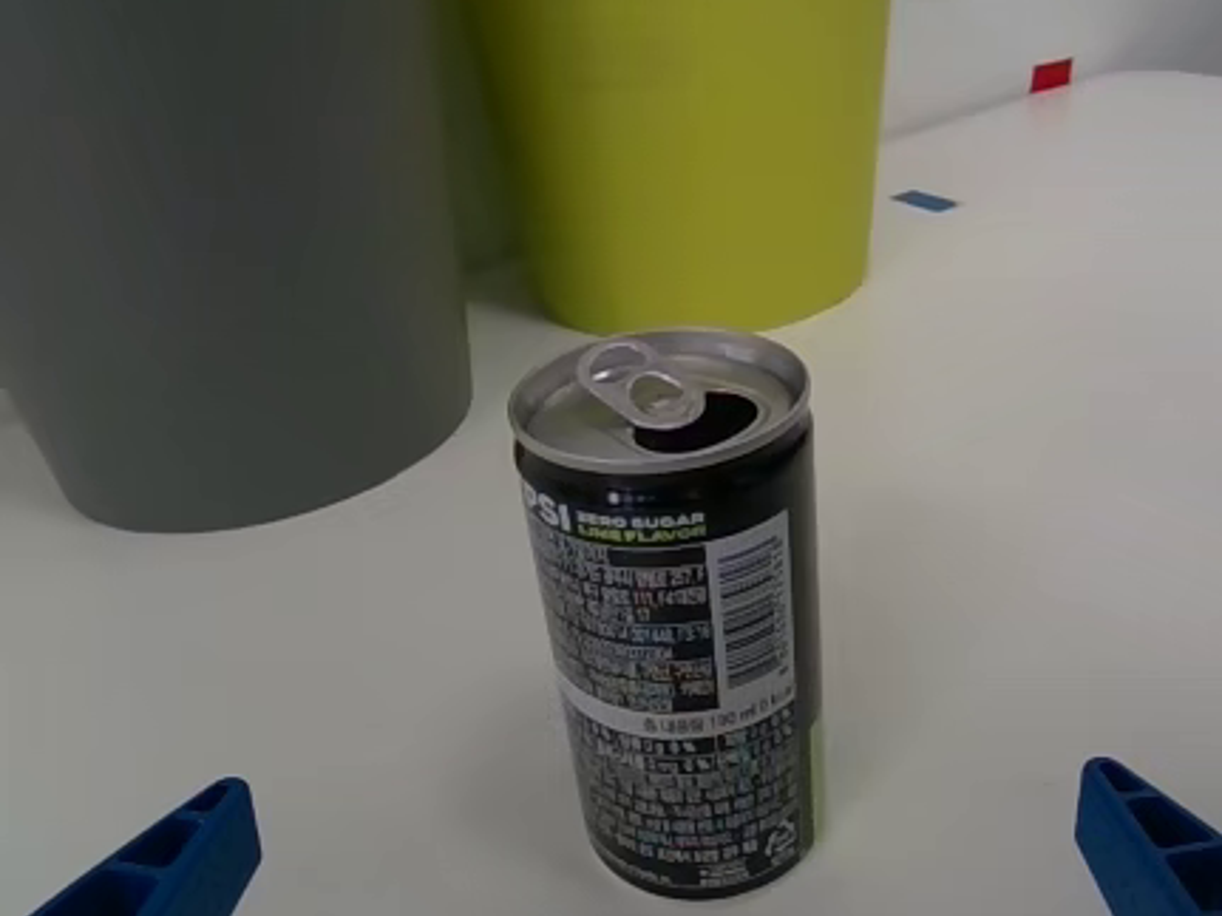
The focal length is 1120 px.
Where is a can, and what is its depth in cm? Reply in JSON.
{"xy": [673, 540], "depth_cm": 17.7}
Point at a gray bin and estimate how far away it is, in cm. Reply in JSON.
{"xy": [225, 168], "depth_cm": 31.8}
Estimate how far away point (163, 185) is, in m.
0.31
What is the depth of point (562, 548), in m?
0.19
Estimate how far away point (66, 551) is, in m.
0.37
